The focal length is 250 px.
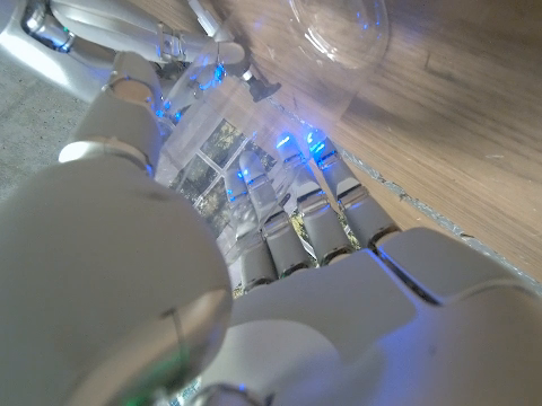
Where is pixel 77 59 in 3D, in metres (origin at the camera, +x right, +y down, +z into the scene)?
(-0.130, -0.090, 0.187)

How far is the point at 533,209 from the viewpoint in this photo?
12.9 centimetres

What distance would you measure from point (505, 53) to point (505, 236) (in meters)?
0.12

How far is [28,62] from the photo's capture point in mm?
182

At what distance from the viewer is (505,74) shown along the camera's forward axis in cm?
9.6

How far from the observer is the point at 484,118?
0.12 meters

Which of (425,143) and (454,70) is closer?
(454,70)

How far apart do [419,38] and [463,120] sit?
0.146 feet

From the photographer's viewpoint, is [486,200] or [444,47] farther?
[486,200]

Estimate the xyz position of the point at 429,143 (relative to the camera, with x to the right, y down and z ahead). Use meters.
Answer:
(0.101, -0.035, 0.153)

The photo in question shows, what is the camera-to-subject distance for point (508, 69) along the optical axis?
9.4 cm

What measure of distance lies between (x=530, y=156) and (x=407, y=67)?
7.1 cm

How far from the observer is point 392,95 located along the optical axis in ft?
0.49

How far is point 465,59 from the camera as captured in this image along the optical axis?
0.341ft

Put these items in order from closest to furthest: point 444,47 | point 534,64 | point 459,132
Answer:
point 534,64 → point 444,47 → point 459,132

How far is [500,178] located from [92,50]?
0.27 m

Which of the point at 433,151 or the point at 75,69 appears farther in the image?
the point at 75,69

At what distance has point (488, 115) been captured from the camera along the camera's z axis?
11.2cm

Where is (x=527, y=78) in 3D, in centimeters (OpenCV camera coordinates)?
(10.0, -4.5, 9.1)

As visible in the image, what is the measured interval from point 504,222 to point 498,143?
6.4 centimetres

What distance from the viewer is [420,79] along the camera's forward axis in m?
0.13

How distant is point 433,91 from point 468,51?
26 mm

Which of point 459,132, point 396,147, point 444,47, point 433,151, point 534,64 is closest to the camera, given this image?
point 534,64
